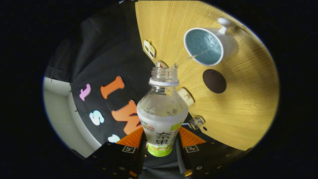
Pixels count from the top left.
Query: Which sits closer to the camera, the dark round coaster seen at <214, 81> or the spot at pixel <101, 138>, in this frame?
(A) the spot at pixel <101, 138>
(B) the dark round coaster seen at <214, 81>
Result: B
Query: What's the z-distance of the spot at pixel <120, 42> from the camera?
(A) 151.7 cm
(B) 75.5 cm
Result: B
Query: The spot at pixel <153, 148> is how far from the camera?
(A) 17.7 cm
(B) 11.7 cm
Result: B
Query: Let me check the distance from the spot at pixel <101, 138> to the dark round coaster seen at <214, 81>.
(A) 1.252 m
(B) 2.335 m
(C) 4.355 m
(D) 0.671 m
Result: A
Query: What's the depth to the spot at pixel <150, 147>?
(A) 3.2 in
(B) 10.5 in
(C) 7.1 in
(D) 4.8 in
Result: D
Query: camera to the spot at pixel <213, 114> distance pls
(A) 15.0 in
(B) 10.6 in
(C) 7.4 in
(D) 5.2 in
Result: A
